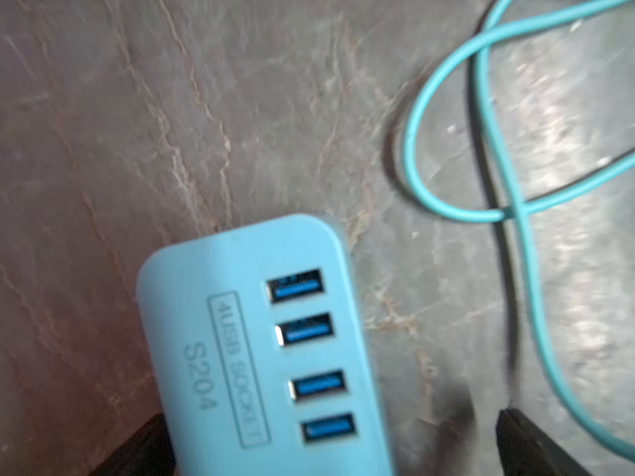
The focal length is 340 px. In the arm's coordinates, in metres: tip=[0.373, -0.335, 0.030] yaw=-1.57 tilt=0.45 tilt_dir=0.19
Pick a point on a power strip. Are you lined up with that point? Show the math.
Power strip: pixel (253, 329)
Going straight down, the gripper lands at: (336, 428)
Gap right in the picture: about -0.017 m
Gap up in the picture: about 0.031 m
Picture right, in the arm's axes = (cos(yaw), sin(yaw)) = (cos(-1.57), sin(-1.57)) = (0.001, -1.000)
Picture up, in the arm's axes = (-sin(yaw), cos(yaw)) = (1.000, 0.001)
Move = gap right * picture right + gap up * picture up = -0.017 * (0.001, -1.000) + 0.031 * (1.000, 0.001) = (0.031, 0.017) m
New position = tip + move = (0.373, -0.335) + (0.031, 0.017) = (0.404, -0.318) m
Distance to move = sqrt(0.031^2 + 0.017^2) = 0.035 m
Lined up (within 0.02 m)? 0.035 >= 0.02, so no
